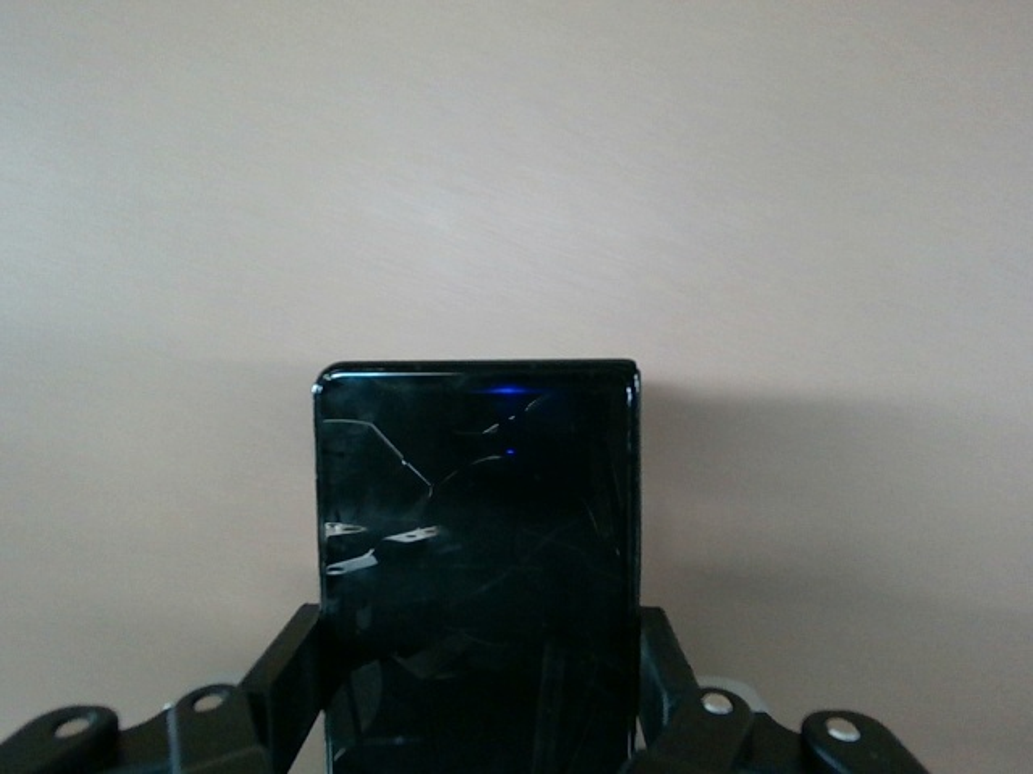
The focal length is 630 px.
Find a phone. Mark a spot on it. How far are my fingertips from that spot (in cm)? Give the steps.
Where the fingertips would meet: pixel (482, 630), depth: about 16.4 cm
Phone: pixel (478, 482), depth: about 13.1 cm
Ahead = object depth - fingertip depth = 13.1 - 16.4 = -3.3 cm
Right of the fingertips: about 0.1 cm
Down from the fingertips: about -4.4 cm
Total distance = sqrt(ahead^2 + right^2 + down^2) = sqrt((-3.3)^2 + 0.1^2 + (-4.4)^2) = 5.5 cm
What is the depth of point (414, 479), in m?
0.13
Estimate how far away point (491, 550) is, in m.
0.13
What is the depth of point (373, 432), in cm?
13.2
